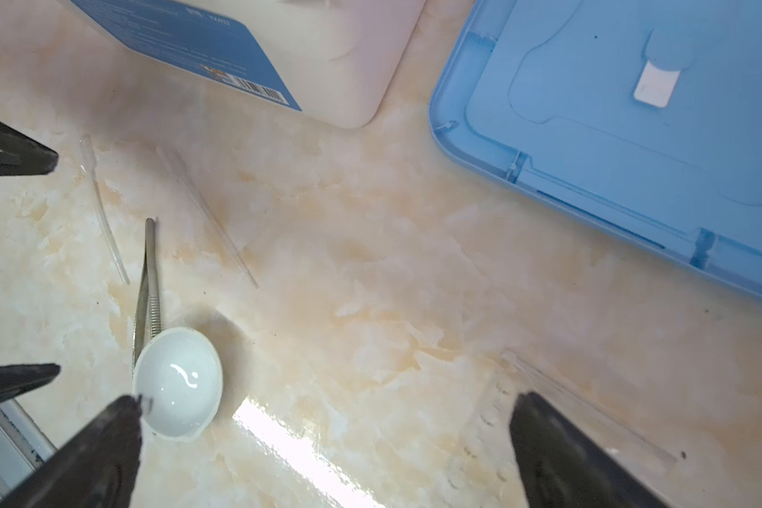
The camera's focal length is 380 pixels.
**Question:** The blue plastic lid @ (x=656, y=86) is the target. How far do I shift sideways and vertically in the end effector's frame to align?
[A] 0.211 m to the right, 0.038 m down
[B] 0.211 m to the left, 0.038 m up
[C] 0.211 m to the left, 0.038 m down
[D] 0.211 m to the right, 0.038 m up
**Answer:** [D] 0.211 m to the right, 0.038 m up

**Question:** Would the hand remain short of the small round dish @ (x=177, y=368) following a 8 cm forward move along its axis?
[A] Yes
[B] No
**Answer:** [A] Yes

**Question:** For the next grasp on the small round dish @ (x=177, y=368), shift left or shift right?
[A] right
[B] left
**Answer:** [B] left

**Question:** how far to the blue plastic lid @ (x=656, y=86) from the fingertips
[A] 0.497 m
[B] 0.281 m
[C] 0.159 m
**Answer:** [B] 0.281 m

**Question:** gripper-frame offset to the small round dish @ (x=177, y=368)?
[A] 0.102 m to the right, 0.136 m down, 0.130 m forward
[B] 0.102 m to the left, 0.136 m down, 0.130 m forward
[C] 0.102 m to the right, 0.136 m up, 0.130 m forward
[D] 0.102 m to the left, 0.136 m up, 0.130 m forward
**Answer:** [B] 0.102 m to the left, 0.136 m down, 0.130 m forward

